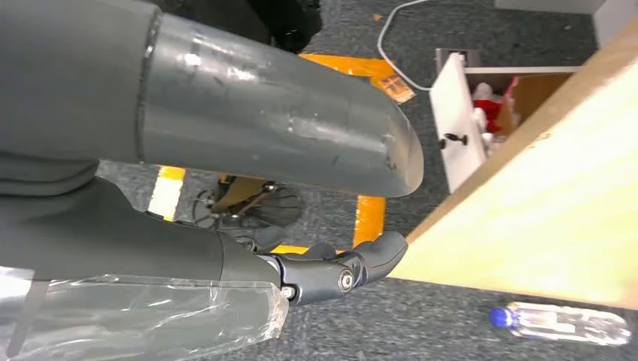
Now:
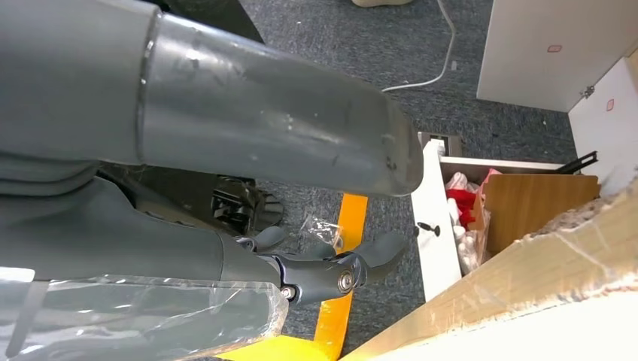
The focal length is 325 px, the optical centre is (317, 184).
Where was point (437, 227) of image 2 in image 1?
[465, 136]
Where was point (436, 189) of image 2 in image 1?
[462, 98]
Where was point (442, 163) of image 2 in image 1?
[466, 74]
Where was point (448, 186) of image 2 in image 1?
[473, 97]
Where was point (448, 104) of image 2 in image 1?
[465, 16]
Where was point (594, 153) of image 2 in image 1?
hidden
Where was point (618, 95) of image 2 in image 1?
out of view
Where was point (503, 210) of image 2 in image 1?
[532, 111]
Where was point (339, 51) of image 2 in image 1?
out of view
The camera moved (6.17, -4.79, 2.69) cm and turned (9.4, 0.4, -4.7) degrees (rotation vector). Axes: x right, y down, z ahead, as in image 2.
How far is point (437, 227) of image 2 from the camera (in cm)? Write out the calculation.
In image 1: (465, 136)
Lens distortion: small
Corrected for the turn = (465, 136) rotated by (-9.4, -0.4, 4.7) degrees = (462, 202)
Disparity in x = 462 - 437 = 25 px
Pixels from centre = 462 - 317 = 145 px
Depth = (focal length * move right - pixels from centre * move ahead) / disparity = (325 * 6.17 - 145 * 2.69) / 25 = (2005.25 - 390.05) / 25 = 1615.2 / 25 = 64.6 cm
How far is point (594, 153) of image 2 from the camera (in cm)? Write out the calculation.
In image 1: hidden, so can't triangulate
Depth ≈ 73.2 cm
